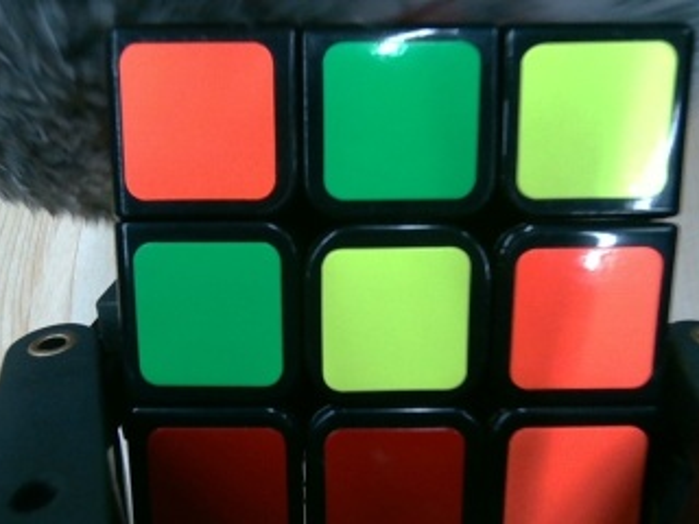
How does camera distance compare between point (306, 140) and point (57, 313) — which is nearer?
point (306, 140)

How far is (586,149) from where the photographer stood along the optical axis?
0.06 m

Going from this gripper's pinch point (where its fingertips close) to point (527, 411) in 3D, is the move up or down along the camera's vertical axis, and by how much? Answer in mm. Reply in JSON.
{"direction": "down", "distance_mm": 19}

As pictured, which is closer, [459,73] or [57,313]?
[459,73]

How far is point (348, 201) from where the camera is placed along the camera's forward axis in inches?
2.44

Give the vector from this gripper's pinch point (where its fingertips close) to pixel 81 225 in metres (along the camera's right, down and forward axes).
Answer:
(-0.106, -0.016, 0.063)

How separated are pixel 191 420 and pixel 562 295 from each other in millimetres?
54

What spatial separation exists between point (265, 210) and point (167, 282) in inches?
0.67

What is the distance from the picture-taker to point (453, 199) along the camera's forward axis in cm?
6.2

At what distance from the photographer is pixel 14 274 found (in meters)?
0.17

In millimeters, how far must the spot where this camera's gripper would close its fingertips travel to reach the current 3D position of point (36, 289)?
130

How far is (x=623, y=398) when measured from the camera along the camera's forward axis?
2.66 inches

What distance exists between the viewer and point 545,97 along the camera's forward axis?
0.200 feet

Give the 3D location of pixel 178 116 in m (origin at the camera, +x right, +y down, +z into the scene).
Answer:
(-0.022, -0.019, 0.060)

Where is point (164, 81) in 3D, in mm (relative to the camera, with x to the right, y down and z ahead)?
(-24, -23, 59)

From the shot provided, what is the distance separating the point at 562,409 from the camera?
6.8cm

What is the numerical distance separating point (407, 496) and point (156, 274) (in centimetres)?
4.8

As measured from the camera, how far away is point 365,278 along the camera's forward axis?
64mm

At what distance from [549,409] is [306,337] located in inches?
1.39

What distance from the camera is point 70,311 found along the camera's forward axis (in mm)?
161

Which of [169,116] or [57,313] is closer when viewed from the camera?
[169,116]

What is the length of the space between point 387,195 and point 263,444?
0.04 meters

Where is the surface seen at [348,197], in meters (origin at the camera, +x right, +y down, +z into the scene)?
(0.000, -0.008, 0.062)

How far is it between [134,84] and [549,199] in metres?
0.06

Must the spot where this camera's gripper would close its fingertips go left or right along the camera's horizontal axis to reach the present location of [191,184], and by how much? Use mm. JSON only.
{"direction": "left", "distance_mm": 24}
